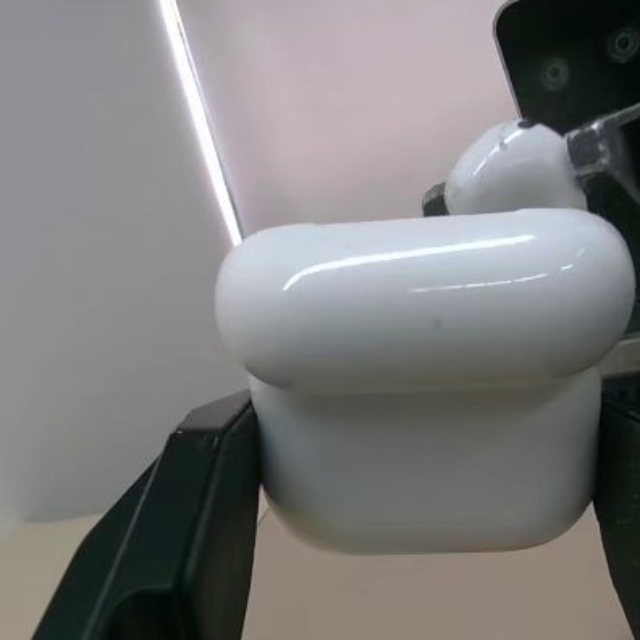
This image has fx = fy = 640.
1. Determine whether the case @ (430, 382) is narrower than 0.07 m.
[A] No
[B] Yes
B
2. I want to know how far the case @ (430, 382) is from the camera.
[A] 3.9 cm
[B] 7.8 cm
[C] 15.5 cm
B
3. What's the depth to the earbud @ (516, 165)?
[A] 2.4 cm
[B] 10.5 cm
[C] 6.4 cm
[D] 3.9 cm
B
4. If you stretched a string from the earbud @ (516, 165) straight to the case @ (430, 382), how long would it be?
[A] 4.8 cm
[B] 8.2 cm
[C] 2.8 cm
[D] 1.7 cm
A
